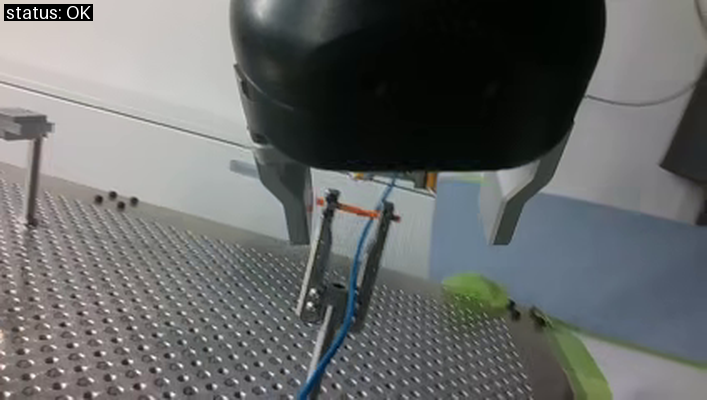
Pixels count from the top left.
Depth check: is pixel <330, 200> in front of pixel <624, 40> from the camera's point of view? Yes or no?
yes
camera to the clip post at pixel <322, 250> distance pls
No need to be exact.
227 mm
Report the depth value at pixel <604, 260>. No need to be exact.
855 mm
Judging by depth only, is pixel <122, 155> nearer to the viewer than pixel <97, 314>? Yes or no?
no
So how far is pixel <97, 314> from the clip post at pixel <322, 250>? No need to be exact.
253 mm
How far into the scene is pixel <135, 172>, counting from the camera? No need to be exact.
1144 mm
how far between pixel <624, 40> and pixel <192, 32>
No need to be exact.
1027 mm
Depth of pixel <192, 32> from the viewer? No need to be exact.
1275 mm
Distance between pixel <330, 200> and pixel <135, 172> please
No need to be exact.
1048 mm
